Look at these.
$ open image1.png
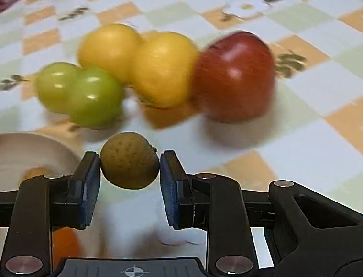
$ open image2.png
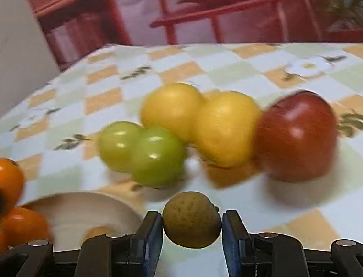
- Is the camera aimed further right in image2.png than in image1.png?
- No.
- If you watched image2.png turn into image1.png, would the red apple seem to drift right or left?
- Left.
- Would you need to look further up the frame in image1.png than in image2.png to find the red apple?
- Yes.
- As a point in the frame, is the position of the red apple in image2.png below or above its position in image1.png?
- Below.
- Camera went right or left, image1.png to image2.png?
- Left.
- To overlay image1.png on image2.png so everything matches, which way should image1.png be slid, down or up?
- Down.
